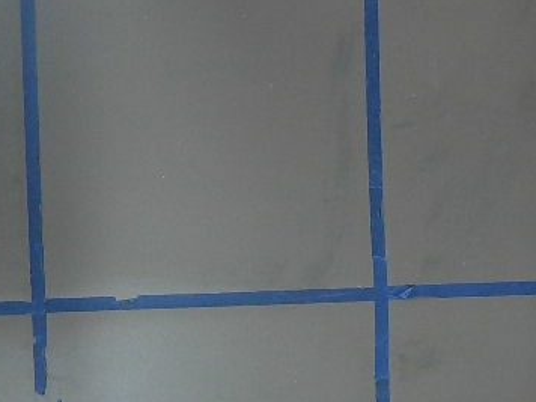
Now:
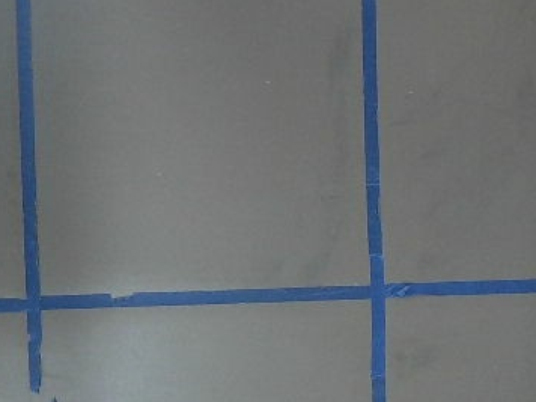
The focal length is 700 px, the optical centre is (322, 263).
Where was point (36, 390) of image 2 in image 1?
[42, 393]
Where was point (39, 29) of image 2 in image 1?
[44, 33]
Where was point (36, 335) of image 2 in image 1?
[42, 337]
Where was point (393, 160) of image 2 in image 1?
[396, 162]
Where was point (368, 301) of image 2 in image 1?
[371, 303]
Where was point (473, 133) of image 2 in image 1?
[476, 135]
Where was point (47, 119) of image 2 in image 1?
[52, 123]
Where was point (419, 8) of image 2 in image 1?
[421, 11]
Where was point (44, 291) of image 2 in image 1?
[49, 294]
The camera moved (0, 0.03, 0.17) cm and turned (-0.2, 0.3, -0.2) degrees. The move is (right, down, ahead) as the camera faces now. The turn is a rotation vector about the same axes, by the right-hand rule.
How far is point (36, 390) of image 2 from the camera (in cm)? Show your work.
Match in image 1: (42, 393)
Lens distortion: small
Corrected for the turn = (42, 393) rotated by (0.2, -0.3, 0.2) degrees = (37, 390)
Shift in x = 37 − 36 = 1 px, too small to triangulate
Estimated depth ≈ 49.5 cm
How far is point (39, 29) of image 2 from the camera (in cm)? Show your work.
Match in image 1: (44, 33)
Lens distortion: small
Corrected for the turn = (44, 33) rotated by (0.2, -0.3, 0.2) degrees = (40, 29)
Shift in x = 40 − 39 = 1 px, too small to triangulate
Estimated depth ≈ 48.1 cm
